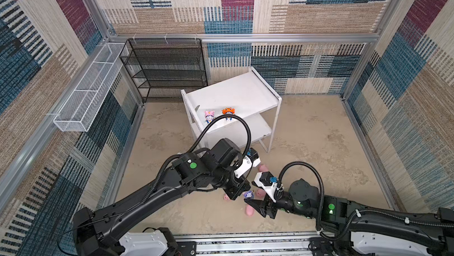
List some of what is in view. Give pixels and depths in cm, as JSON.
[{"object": "black wire mesh shelf", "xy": [161, 69], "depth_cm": 112.0}]
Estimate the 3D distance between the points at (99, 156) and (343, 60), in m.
1.231
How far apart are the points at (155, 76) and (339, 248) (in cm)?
110.0
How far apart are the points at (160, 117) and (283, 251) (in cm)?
84.8
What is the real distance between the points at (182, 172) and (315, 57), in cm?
91.3
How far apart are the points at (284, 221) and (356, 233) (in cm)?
25.5
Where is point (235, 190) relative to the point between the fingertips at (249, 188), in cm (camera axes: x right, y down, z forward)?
-4.5, -2.5, -9.2
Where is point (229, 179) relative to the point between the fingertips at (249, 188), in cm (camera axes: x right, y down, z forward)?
-6.2, -6.0, -10.2
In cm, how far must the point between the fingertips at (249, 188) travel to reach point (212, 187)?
14.3
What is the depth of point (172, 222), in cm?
82.6
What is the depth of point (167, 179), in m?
0.469
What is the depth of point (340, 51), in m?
1.061
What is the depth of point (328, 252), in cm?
74.4
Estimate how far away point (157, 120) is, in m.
1.144
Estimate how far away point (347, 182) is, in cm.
90.8
